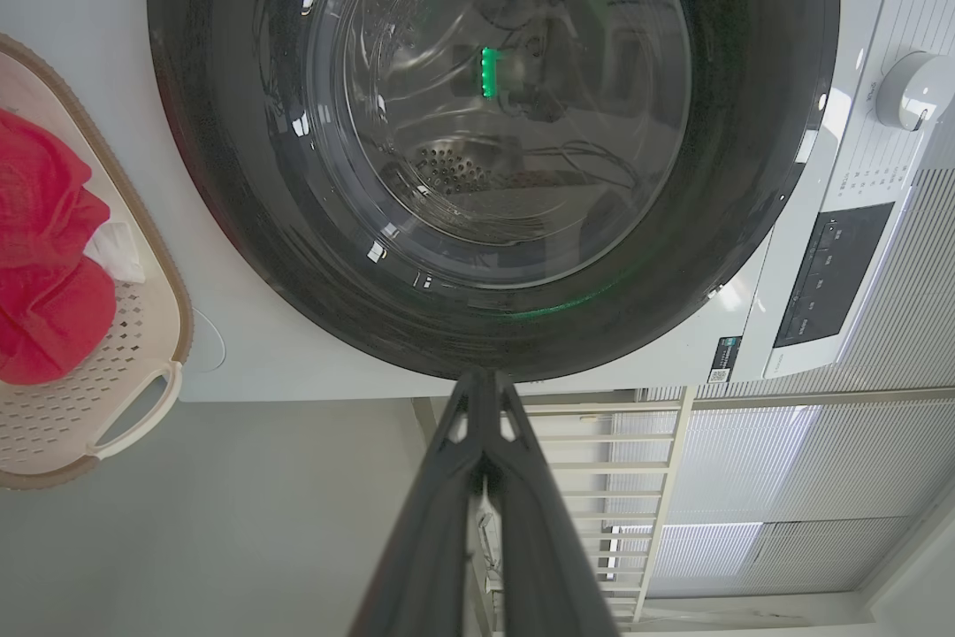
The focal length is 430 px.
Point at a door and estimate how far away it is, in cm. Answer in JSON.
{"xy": [223, 176], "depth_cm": 33.7}
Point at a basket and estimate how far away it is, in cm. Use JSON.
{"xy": [156, 292], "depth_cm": 41.8}
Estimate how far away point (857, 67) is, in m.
0.306
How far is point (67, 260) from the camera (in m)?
0.314
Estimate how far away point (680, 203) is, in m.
0.353
